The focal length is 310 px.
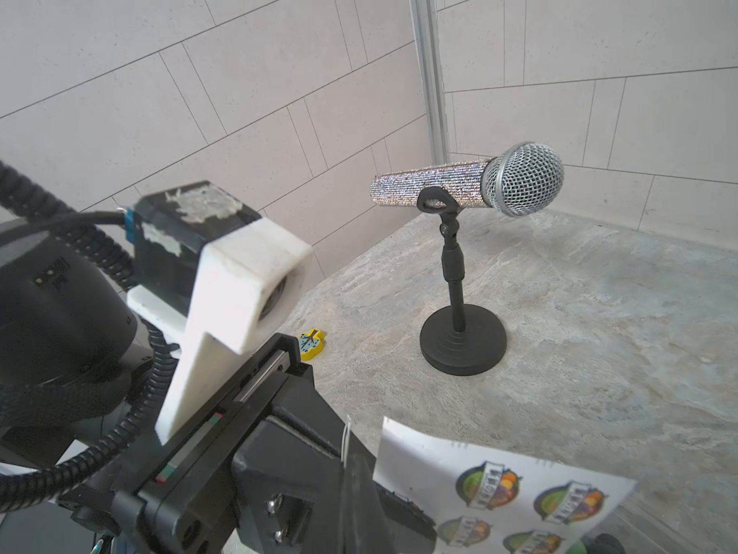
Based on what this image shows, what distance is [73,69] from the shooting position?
40.8 centimetres

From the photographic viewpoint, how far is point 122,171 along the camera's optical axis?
472 millimetres

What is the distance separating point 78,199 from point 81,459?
1.723 ft

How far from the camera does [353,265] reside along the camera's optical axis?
0.675 meters

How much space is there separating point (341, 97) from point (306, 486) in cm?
64.1

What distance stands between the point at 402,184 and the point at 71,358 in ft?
1.039

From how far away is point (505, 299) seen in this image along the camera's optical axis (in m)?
0.490

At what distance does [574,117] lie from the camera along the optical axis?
530 millimetres

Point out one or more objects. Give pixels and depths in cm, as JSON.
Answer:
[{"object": "sheet", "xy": [502, 490], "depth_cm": 10.3}]

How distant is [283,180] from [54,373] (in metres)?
0.534

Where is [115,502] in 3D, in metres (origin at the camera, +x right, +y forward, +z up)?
(-0.089, 0.097, -0.073)

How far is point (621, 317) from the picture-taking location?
0.418 m

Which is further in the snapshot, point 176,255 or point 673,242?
point 673,242

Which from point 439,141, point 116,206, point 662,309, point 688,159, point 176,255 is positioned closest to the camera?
point 176,255

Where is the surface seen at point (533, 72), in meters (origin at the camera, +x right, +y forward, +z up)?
(0.262, 0.546, 0.306)

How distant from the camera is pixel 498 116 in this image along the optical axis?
2.052ft

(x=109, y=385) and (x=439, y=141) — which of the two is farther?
(x=439, y=141)

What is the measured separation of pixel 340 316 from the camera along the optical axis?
1.850 feet
